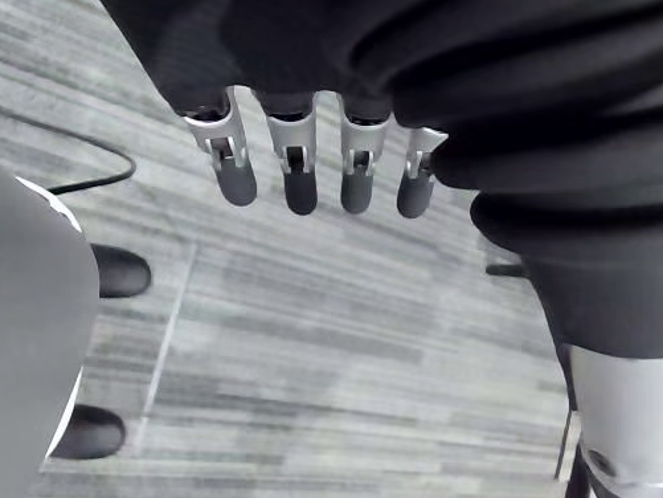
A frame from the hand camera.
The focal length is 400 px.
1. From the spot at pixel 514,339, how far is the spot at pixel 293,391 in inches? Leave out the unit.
20.0
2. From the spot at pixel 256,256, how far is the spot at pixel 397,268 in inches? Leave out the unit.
10.4
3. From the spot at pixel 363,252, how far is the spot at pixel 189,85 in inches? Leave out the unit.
24.5
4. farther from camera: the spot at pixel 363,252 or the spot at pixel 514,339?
spot at pixel 514,339
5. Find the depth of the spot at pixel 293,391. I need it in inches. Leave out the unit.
25.7
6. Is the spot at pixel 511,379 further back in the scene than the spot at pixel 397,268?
Yes
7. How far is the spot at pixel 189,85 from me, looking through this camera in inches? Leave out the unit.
3.6
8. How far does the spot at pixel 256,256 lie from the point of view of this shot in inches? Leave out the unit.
24.9
